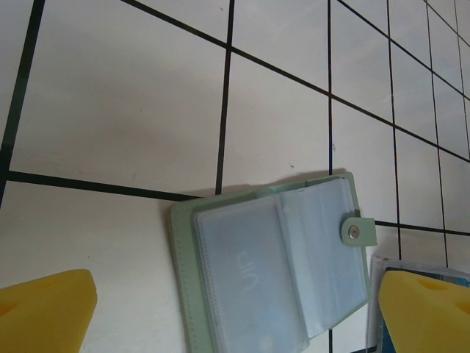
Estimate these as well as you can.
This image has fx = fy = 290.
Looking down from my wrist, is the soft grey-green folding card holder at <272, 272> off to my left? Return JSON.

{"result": false}

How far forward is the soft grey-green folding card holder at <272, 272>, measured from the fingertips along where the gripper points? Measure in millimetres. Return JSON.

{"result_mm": 58}

